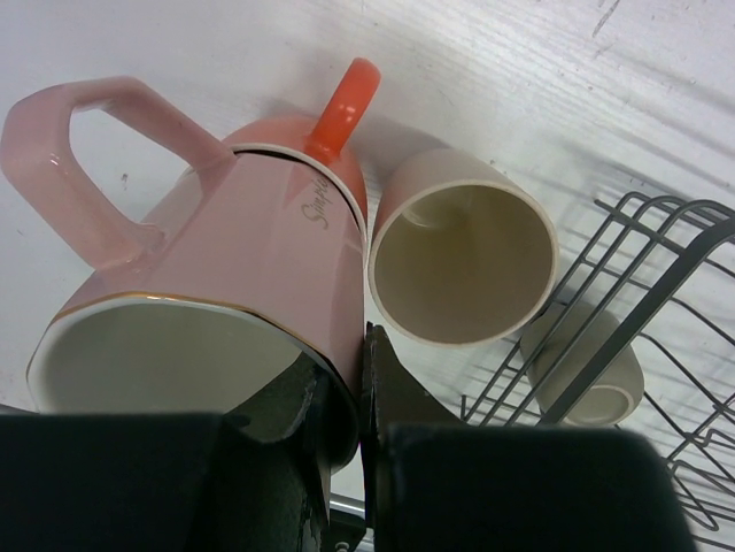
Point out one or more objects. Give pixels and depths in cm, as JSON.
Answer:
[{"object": "orange mug", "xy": [342, 109], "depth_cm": 17.8}, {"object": "pink mug", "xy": [231, 254], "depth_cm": 10.9}]

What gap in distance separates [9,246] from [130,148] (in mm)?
116

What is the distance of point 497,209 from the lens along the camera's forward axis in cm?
23.6

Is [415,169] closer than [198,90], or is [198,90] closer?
[415,169]

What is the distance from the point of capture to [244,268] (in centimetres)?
10.7

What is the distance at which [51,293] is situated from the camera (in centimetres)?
31.0

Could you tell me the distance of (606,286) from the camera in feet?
1.006

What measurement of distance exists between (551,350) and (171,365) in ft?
0.685

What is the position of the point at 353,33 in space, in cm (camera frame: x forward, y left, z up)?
(23.4, 1.1, 12.9)

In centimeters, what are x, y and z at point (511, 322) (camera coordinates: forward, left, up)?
(19.8, -6.1, -1.9)

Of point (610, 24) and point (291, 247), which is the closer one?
point (291, 247)

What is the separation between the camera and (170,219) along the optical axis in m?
0.117

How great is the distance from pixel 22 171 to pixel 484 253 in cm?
20.4

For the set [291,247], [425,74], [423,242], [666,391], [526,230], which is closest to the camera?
[291,247]

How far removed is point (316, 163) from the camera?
164 mm

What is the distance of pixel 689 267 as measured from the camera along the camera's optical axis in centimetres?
17.4

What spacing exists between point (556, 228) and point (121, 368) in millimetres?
253

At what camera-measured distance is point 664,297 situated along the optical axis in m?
0.181
